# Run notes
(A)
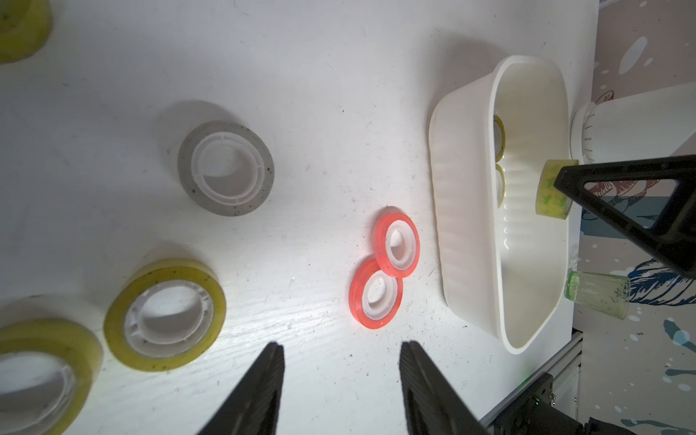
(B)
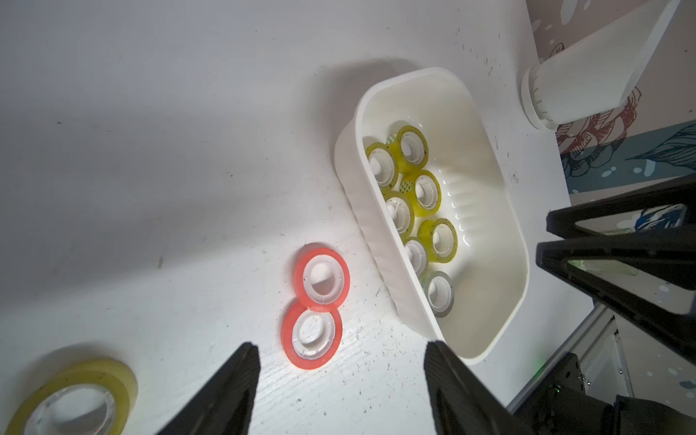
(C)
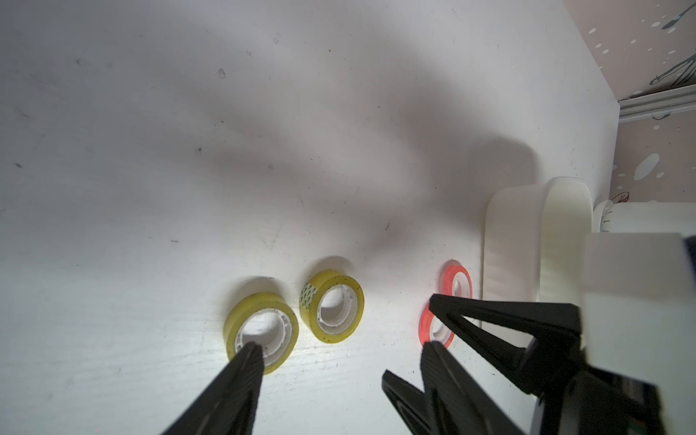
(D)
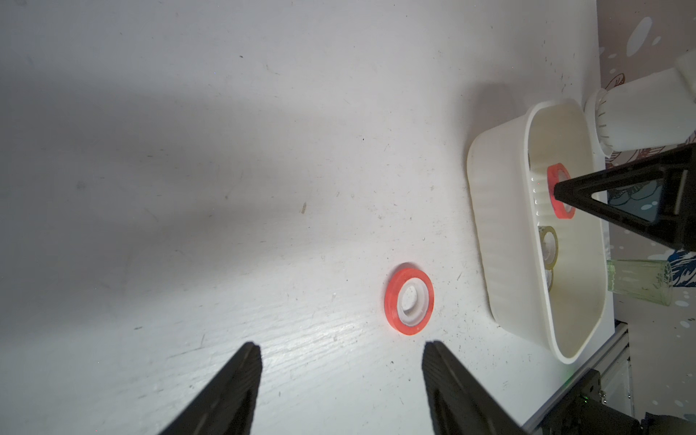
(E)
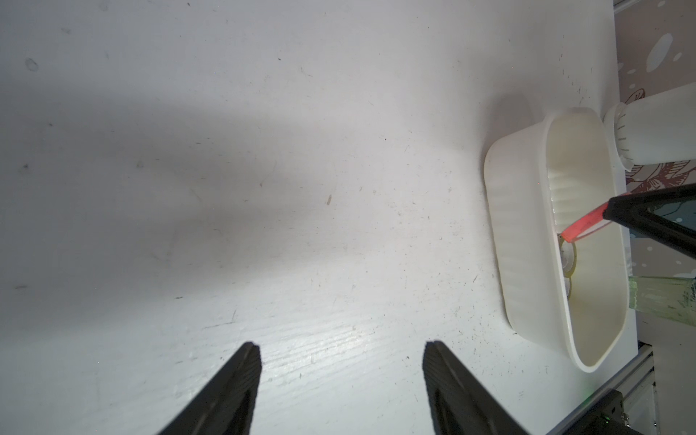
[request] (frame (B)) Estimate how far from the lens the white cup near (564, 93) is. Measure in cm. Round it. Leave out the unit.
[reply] 39
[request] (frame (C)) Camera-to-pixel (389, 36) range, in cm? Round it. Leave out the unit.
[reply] 22
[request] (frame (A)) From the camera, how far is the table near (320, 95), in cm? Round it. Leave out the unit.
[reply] 17
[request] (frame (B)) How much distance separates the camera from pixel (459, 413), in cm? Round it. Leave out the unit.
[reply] 7
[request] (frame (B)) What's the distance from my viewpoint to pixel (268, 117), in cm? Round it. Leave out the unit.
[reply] 22
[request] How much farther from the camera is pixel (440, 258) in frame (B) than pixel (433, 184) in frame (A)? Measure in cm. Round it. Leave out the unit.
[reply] 4
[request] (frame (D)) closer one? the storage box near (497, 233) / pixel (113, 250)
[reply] pixel (113, 250)
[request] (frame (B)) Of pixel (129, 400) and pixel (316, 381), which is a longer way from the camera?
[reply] pixel (316, 381)
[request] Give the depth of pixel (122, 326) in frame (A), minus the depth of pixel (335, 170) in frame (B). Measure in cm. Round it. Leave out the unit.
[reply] -14
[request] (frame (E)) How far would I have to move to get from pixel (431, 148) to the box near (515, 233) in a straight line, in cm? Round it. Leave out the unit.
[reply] 11
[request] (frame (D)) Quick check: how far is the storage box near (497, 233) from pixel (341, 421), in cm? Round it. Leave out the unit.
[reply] 21
